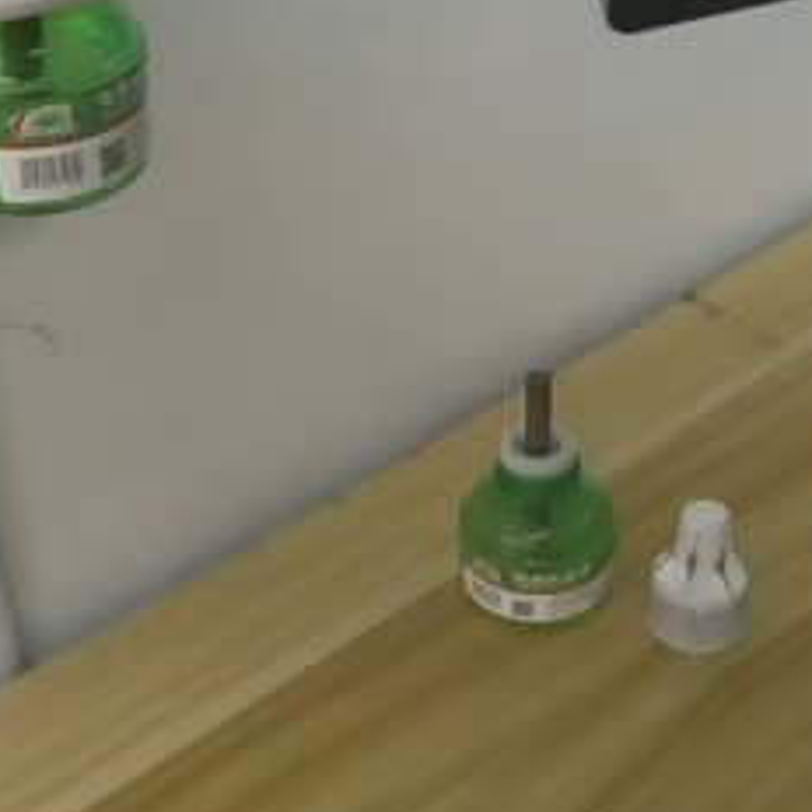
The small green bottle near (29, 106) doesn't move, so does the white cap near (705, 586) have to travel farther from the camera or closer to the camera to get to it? closer
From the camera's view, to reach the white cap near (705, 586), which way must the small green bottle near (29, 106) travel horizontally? right
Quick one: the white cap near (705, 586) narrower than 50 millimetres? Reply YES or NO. YES
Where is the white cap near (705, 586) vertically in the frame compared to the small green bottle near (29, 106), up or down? down
